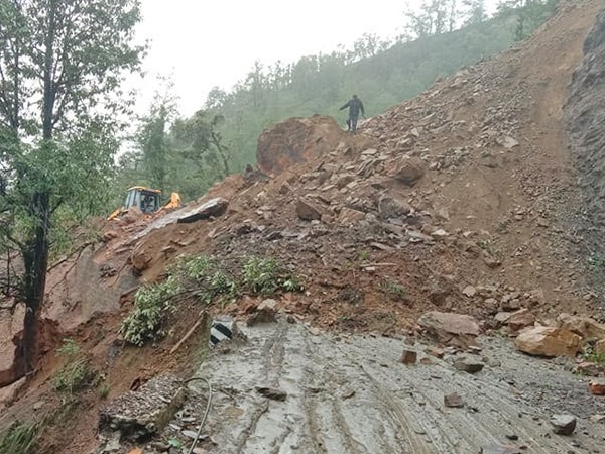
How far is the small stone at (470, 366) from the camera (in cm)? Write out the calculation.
Edge pixels: (454, 360), (482, 369)
Physical size: about 27.4 cm
Apparent size = sqrt((482 - 454)^2 + (369 - 360)^2) = 29 px
Focal length: about 490 px
Depth = focal length * physical size / apparent size = 490 * 27.4 / 29 = 463.0 cm
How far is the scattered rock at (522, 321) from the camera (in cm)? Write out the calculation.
Edge pixels: (506, 325), (535, 314)
Physical size: about 36.2 cm
Apparent size = sqrt((535 - 506)^2 + (325 - 314)^2) = 31 px
Depth = focal length * physical size / apparent size = 490 * 36.2 / 31 = 572.2 cm
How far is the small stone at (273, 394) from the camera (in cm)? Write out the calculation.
Edge pixels: (255, 391), (288, 396)
Physical size: about 25.7 cm
Apparent size = sqrt((288 - 255)^2 + (396 - 391)^2) = 33 px
Depth = focal length * physical size / apparent size = 490 * 25.7 / 33 = 381.6 cm
